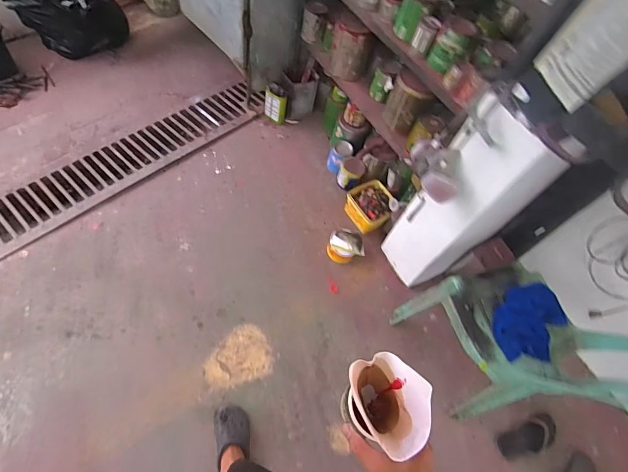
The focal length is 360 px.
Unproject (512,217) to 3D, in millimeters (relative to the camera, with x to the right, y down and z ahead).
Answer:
(828, -75, 1512)

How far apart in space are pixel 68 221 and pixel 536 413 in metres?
2.059

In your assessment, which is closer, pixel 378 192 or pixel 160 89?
pixel 378 192

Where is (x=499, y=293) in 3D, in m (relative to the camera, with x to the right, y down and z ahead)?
(0.627, 0.195, 1.225)

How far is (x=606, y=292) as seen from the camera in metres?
1.373

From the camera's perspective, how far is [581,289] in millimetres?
1415

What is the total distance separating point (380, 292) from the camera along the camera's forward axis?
5.190 feet

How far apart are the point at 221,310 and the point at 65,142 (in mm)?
1158

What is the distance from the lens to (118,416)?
1201mm

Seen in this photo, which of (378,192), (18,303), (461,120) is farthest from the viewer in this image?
(378,192)

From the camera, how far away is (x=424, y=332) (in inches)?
59.65

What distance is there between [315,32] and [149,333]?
150.1 centimetres

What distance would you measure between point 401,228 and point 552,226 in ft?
1.898

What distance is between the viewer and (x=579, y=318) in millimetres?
1441

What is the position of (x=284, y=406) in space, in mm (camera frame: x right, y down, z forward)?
(-107, 611, 1292)

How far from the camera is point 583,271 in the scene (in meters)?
1.393

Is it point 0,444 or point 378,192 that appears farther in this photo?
point 378,192

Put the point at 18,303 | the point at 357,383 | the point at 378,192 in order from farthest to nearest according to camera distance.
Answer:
the point at 378,192, the point at 18,303, the point at 357,383

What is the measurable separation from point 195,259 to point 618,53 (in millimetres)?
1413

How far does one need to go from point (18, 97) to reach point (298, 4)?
1.521 meters

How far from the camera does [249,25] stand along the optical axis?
1649 millimetres

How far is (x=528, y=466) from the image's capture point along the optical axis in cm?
137.8

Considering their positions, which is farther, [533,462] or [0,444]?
[533,462]
